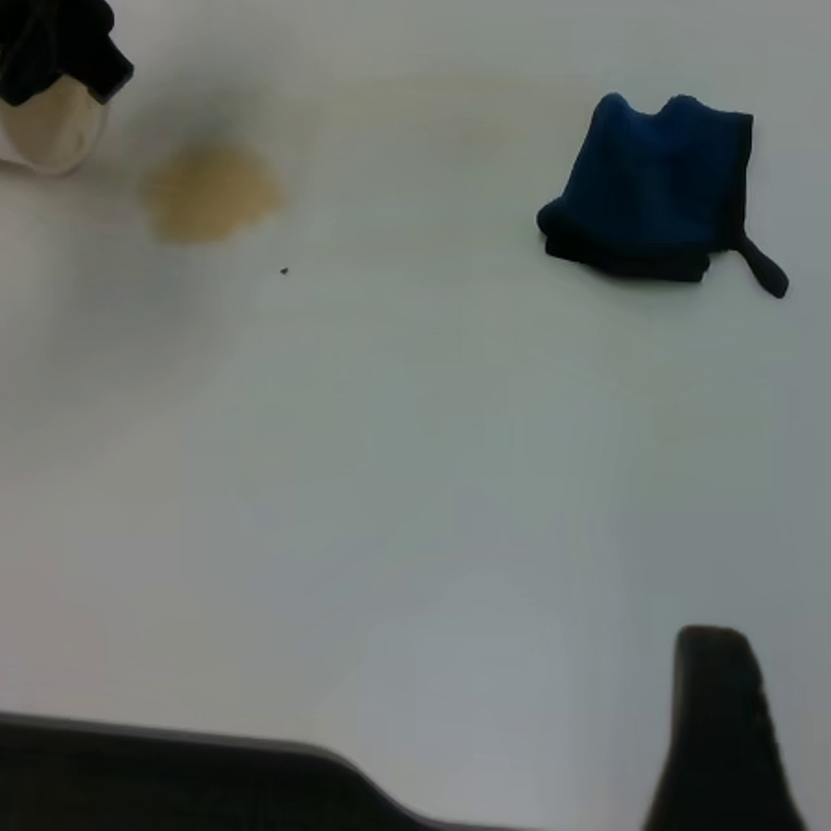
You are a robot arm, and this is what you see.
1. Check whether the stain seen at <212, 190> measures more than 10 centimeters from side to side. Answer in JSON.
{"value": false}
2. distance camera the cup
Report lengths in cm. Answer in JSON.
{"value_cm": 61.9}
